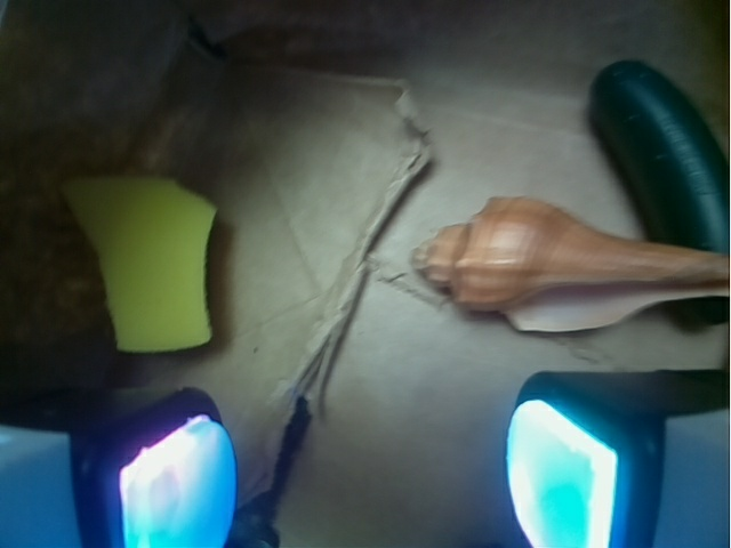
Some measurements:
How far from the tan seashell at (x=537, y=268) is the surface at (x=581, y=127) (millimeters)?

60mm

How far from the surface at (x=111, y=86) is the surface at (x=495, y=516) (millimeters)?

189mm

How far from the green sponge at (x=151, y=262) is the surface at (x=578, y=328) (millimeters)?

123mm

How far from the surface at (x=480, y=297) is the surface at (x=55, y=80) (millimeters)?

147mm

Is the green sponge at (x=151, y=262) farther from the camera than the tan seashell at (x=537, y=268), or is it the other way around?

the green sponge

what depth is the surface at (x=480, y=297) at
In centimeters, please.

9.2cm

